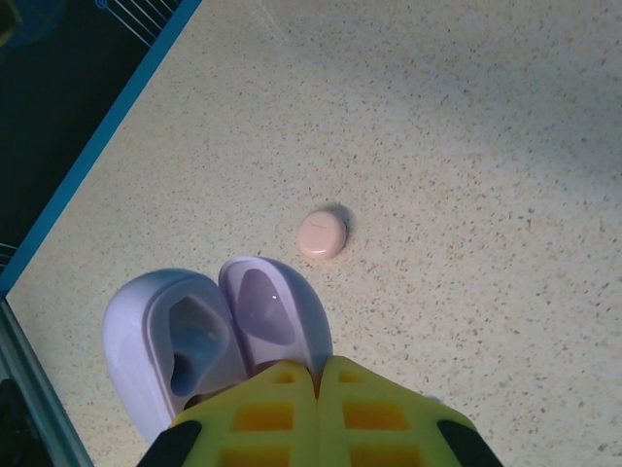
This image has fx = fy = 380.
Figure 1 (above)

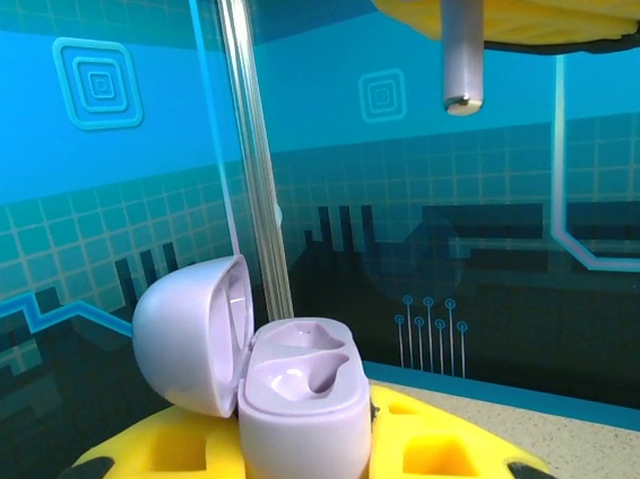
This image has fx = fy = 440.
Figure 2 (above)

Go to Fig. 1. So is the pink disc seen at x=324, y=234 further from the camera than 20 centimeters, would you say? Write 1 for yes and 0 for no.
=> 1
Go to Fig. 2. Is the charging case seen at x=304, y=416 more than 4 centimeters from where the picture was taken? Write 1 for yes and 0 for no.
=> 1
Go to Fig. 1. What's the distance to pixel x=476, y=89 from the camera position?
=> It's about 35.4 centimeters away.
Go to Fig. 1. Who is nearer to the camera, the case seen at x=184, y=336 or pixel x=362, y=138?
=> the case seen at x=184, y=336
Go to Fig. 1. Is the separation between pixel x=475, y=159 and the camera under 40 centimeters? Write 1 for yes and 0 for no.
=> 1
